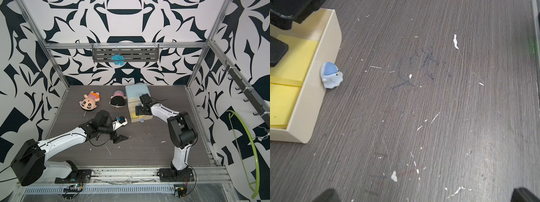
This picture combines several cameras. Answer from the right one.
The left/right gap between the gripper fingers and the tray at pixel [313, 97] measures 130 millimeters left.
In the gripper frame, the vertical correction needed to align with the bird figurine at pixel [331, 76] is 3 millimeters up.
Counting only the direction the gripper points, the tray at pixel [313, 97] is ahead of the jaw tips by 136 millimeters.
